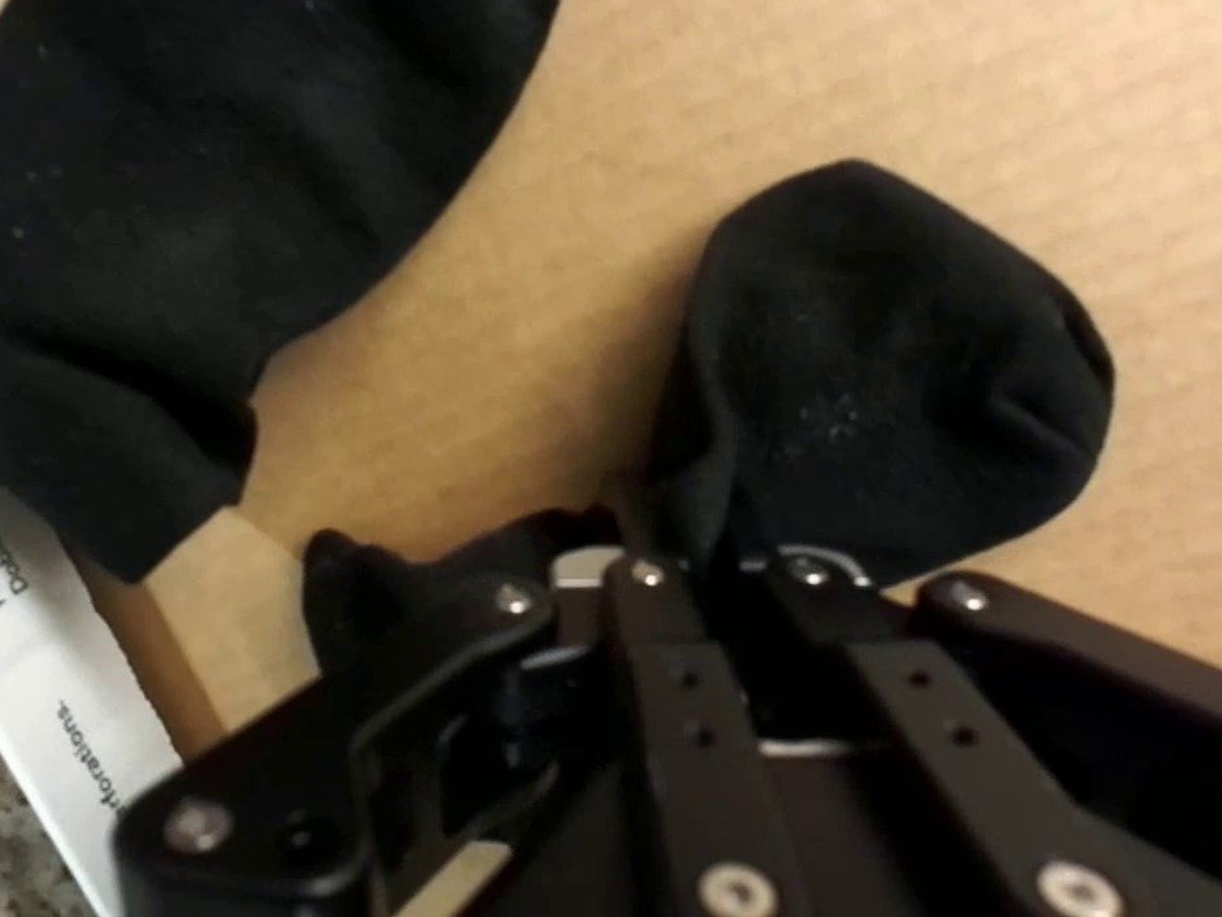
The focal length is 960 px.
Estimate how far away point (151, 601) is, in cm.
20.1
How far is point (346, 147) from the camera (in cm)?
16.4
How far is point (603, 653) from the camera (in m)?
0.118
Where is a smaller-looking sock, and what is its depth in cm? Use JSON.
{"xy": [892, 381], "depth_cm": 15.9}
